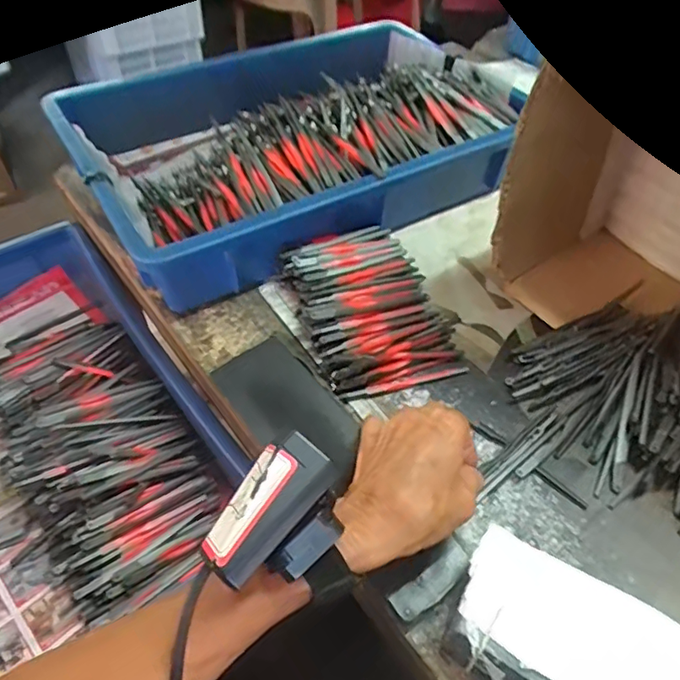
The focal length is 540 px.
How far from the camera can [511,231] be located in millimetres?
444

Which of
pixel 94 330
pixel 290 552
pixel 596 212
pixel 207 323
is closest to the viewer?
pixel 290 552

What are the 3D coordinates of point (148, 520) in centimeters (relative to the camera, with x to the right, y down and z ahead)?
(-14.6, 13.7, 41.4)

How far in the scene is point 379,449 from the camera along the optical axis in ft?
1.00

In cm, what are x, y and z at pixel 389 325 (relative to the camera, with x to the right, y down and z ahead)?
(3.9, -1.2, 42.5)

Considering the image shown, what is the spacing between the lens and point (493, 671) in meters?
0.26

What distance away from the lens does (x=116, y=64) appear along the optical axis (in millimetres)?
1476

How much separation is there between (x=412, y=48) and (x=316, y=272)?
35.3cm

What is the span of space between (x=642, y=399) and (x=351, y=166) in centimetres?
29.0

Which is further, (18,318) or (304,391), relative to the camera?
(18,318)

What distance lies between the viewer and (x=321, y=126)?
474 millimetres

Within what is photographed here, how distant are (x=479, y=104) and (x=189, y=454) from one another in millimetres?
423

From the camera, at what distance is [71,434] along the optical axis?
0.43m

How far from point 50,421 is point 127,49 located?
1.39 metres

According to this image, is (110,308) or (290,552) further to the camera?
(110,308)

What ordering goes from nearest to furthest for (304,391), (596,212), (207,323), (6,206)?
(304,391) → (207,323) → (596,212) → (6,206)

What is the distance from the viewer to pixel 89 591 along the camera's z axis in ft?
1.24

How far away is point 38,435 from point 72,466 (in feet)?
0.15

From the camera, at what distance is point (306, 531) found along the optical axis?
0.24 meters

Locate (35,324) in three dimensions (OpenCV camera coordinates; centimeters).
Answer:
(-31.7, -1.6, 56.5)

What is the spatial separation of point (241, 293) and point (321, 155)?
134 mm

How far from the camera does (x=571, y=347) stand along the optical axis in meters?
0.41

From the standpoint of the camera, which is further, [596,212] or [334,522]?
[596,212]
